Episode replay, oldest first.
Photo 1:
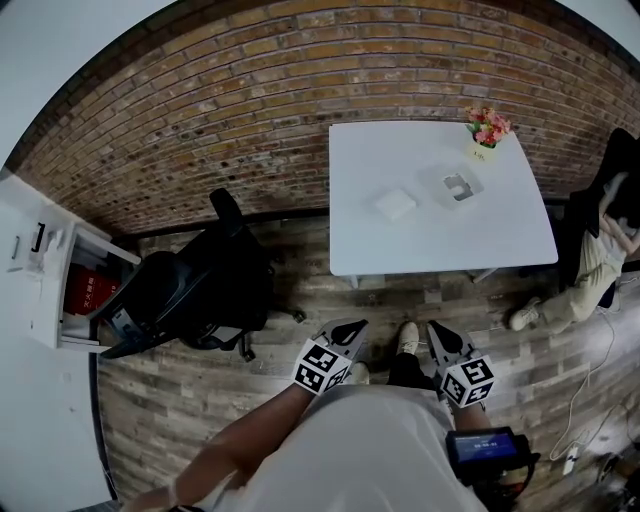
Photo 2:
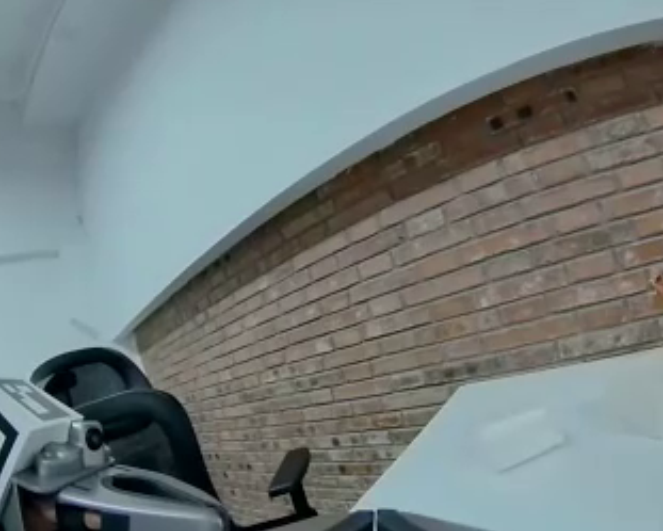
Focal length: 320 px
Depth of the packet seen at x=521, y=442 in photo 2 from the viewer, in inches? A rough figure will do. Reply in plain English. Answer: Estimated at 12 inches.
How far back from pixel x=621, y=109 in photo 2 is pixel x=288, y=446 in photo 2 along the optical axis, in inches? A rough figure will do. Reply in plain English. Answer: By about 24 inches.
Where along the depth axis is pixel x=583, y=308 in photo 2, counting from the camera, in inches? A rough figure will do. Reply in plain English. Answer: Looks like 24 inches.
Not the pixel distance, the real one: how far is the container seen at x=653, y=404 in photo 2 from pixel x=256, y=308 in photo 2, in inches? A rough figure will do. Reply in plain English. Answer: Just about 49 inches.
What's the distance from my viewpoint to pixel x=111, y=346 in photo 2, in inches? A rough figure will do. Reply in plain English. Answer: Close to 78 inches.
